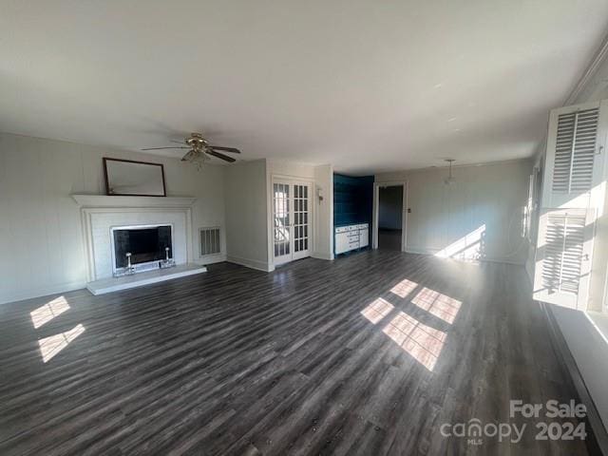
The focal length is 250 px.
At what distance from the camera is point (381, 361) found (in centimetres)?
232

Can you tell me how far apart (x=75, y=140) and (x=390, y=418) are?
555 centimetres

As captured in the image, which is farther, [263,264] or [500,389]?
[263,264]

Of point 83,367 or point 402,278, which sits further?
point 402,278

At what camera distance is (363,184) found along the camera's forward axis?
847 centimetres

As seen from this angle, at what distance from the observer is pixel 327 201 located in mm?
6465

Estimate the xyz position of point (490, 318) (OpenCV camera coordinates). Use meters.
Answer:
(2.35, 1.14, 3.17)

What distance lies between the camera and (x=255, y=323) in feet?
10.1

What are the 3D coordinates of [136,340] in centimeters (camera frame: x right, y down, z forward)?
(-181, 122, 272)

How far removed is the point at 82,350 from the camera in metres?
2.54

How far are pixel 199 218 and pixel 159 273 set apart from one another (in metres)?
1.55

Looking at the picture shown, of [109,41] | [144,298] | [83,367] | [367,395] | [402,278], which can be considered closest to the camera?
[109,41]

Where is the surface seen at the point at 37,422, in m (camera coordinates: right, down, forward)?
(-1.81, 1.32, 1.71)

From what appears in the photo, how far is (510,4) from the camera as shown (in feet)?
4.27

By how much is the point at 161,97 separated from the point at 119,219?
333 cm

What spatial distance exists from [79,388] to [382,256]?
6.24 meters

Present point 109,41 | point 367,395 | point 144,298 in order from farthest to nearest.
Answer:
point 144,298, point 367,395, point 109,41

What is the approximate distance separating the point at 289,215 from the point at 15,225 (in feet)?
15.2

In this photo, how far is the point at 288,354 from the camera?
8.00 feet

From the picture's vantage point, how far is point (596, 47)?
167cm

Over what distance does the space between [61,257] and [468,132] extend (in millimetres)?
6649

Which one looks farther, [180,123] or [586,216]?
[180,123]

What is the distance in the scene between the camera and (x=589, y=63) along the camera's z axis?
72.7 inches
